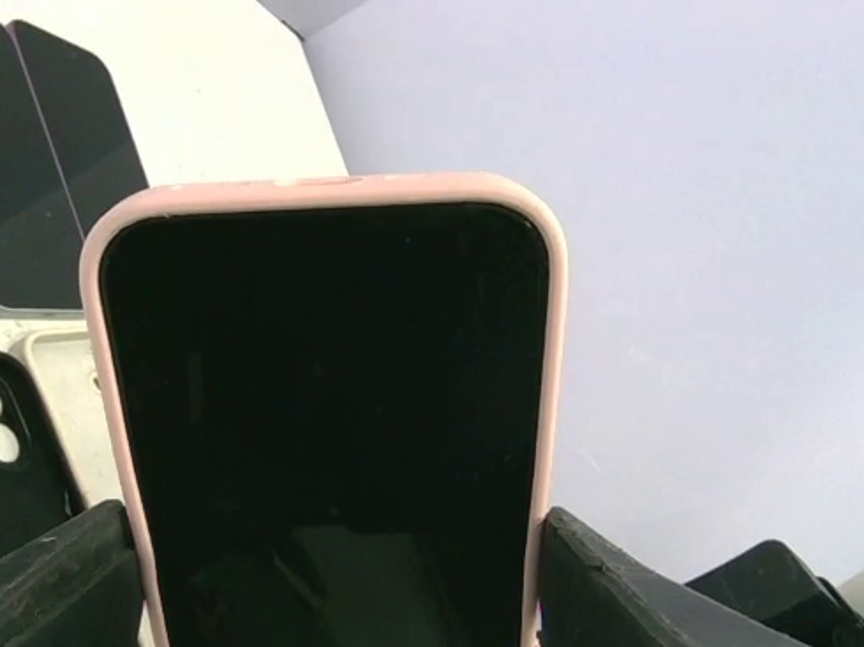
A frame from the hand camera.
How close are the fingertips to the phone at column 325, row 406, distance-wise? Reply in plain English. The distance from the fingertips to the phone at column 325, row 406 is 3.3 cm.
